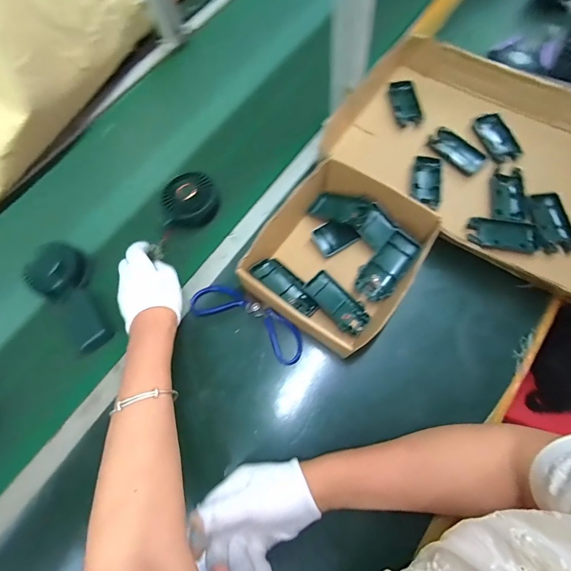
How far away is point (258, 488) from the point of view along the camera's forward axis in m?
0.322

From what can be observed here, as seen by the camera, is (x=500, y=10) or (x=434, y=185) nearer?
(x=434, y=185)

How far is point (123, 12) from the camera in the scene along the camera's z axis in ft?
1.991

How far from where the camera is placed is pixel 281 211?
1.407ft

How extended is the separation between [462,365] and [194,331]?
0.358 m

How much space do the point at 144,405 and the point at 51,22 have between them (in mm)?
642

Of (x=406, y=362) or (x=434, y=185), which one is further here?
(x=434, y=185)

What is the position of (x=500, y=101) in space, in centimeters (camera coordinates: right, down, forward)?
(37.2, -31.8, 55.2)

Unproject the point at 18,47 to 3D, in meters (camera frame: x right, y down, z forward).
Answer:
(-0.435, -0.389, 0.521)

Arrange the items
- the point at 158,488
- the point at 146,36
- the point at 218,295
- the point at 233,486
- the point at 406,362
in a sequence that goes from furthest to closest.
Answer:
the point at 146,36, the point at 218,295, the point at 406,362, the point at 233,486, the point at 158,488

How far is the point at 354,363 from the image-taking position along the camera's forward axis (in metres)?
0.407

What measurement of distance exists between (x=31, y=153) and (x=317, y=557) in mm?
752

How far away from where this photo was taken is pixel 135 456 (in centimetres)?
28.8

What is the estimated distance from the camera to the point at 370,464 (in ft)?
1.143

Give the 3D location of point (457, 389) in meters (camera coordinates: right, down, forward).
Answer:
(0.211, 0.128, 0.391)

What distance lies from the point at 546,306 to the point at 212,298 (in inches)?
17.87

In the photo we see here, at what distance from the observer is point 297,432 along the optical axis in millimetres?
387

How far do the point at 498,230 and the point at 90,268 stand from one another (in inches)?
23.87

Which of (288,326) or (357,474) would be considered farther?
(288,326)

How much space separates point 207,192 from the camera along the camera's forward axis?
0.494 meters

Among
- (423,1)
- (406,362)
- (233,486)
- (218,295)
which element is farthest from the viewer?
(423,1)

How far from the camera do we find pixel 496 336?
1.367 feet

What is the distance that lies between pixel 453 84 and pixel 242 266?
500 millimetres
